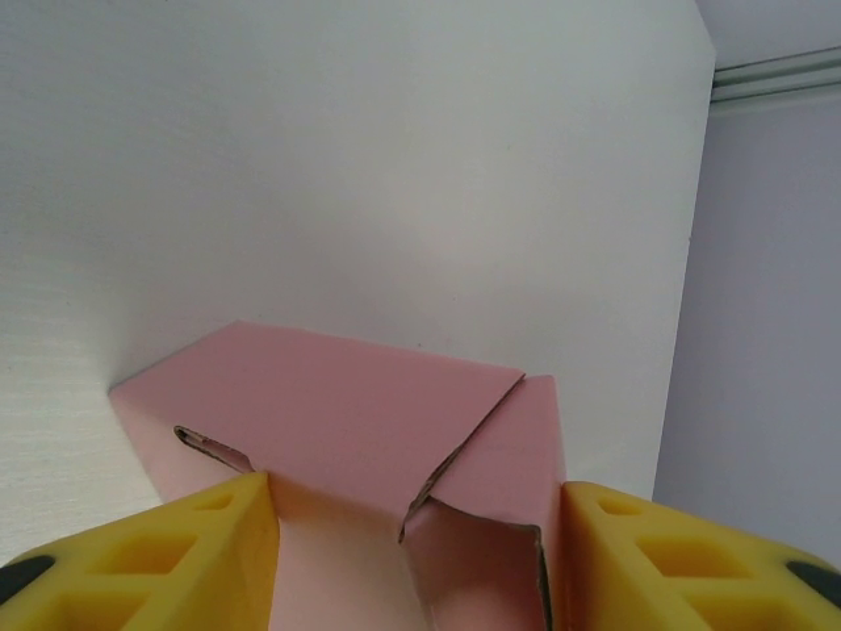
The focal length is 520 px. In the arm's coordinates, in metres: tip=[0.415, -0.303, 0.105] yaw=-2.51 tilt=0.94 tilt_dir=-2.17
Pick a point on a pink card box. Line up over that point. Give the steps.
Pink card box: pixel (340, 408)
Going straight down, the gripper lands at: (175, 398)
Offset right in the picture ≈ -0.001 m
Offset up in the picture ≈ 0.014 m
Picture right, in the arm's axes = (cos(yaw), sin(yaw)) = (cos(-2.51), sin(-2.51)) = (-0.807, -0.590)
Picture up, in the arm's axes = (-sin(yaw), cos(yaw)) = (0.590, -0.807)
Move = offset right × picture right + offset up × picture up = -0.001 × (-0.807, -0.590) + 0.014 × (0.590, -0.807) = (0.009, -0.011) m
Target = tip + move = (0.415, -0.303) + (0.009, -0.011) = (0.424, -0.314) m
Distance to move = √(0.009² + (-0.011)²) = 0.014 m
Lined up already (within 0.02 m)? 0.014 < 0.02, so yes
